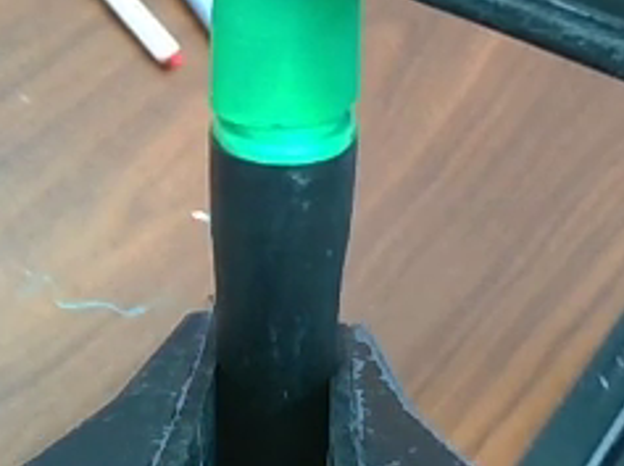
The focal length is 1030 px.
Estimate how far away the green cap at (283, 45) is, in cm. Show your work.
Actual size ≈ 1.6 cm
Endpoints: (211, 44), (358, 47)
Apparent size = √((358 - 211)² + (47 - 44)²) = 147 px
Distance = focal length × actual size / apparent size = 1030 × 1.6 / 147 = 11.2 cm
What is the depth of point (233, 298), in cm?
11.8
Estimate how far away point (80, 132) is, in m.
0.38
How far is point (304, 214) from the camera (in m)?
0.11
